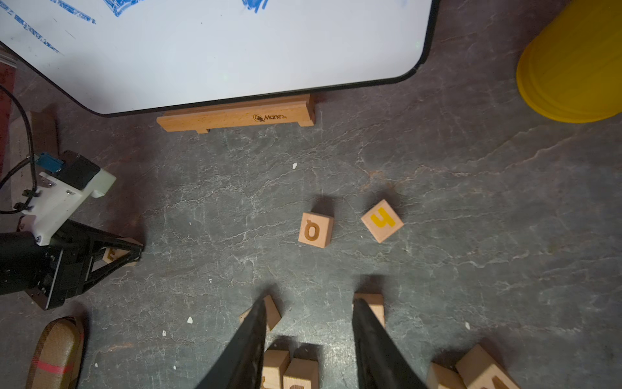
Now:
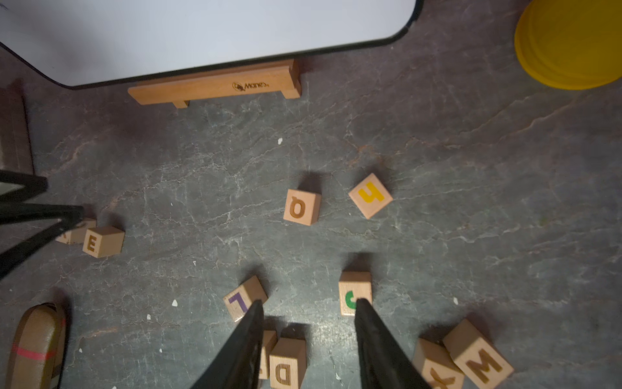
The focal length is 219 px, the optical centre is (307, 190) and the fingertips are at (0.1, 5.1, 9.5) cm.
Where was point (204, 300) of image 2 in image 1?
[218, 318]
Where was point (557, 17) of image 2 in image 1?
[555, 60]
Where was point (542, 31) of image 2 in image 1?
[542, 70]
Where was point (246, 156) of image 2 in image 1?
[262, 179]
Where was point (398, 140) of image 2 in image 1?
[408, 167]
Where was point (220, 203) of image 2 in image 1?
[237, 223]
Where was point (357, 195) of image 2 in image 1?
[369, 220]
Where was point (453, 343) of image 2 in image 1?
[466, 369]
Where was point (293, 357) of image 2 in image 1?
[306, 379]
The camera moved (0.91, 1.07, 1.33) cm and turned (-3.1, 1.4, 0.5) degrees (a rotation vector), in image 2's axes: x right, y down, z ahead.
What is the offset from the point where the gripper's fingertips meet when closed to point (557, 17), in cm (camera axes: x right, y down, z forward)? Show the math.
Same point in image 1: (555, 60)
Lens distortion: small
With the camera's turn undone = (555, 60) rotated by (3.1, -1.4, -0.5) degrees = (550, 45)
Parallax in y = 45 - 17 = 28 px
Pixels from centre = 45 - 190 = -145 px
Depth = (focal length × move down - pixels from centre × move ahead) / parallax = (219 × 1.07 - (-145) × 1.33) / 28 = (234.33 - (-192.85)) / 28 = 427.18 / 28 = 15.3 cm
Right of the camera ≈ 17.6 cm
Down from the camera ≈ -11.3 cm
From the fingertips = (right, down, depth) - fingertips = (17.6, -11.3, 15.3) - (0.1, 5.1, 9.5) = (17.5, -16.4, 5.8) cm
Is that point where the fingertips would close? no
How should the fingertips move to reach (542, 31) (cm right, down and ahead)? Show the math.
Same point in image 1: (542, 70)
Lens distortion: small
With the camera's turn undone = (542, 70) rotated by (3.1, -1.4, -0.5) degrees = (537, 55)
Parallax in y = 55 - 31 = 24 px
Pixels from centre = 55 - 190 = -135 px
Depth = (focal length × move down - pixels from centre × move ahead) / parallax = (219 × 1.07 - (-135) × 1.33) / 24 = (234.33 - (-179.55)) / 24 = 413.88 / 24 = 17.2 cm
Right of the camera ≈ 18.6 cm
Down from the camera ≈ -11.7 cm
From the fingertips = (right, down, depth) - fingertips = (18.6, -11.7, 17.2) - (0.1, 5.1, 9.5) = (18.5, -16.8, 7.7) cm
Is that point where the fingertips would close? no
